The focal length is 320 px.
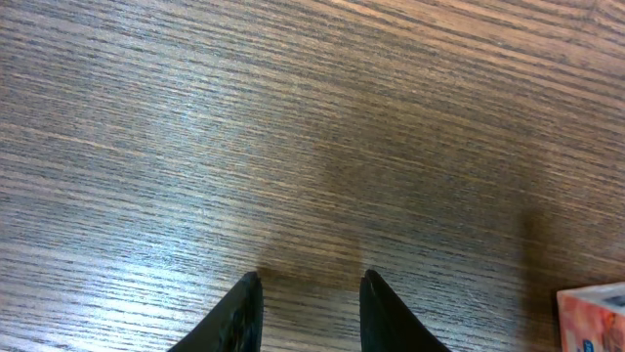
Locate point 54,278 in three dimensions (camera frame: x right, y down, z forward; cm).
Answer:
(-8.1, 3.2, 9.8)

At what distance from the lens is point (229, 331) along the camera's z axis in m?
0.062

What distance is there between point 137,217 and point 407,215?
0.276 feet

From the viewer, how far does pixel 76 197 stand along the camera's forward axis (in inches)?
3.75

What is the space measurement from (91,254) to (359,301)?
0.085 metres

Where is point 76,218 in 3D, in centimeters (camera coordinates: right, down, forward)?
(-7.2, 1.3, 9.6)

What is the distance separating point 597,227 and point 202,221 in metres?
0.129

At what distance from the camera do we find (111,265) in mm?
98

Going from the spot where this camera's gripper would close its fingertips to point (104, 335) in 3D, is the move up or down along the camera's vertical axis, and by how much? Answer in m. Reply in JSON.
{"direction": "down", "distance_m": 0.018}

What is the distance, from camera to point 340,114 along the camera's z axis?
9.6cm

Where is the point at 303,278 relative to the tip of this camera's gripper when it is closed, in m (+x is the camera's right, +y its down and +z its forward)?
(-0.002, -0.001, 0.007)

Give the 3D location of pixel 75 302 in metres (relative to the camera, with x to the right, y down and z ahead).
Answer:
(-0.075, 0.040, 0.100)

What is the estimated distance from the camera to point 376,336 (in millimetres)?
74

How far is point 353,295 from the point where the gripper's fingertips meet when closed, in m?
0.017

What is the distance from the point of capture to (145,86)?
0.301ft

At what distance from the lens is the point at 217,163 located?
0.096 m

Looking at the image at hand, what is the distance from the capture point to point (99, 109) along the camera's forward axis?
0.092 meters

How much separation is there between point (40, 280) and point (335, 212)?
95 mm

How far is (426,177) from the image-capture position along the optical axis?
0.326ft

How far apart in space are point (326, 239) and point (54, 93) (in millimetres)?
91

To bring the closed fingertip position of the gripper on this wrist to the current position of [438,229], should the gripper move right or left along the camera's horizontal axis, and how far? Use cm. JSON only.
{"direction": "right", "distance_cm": 4.1}
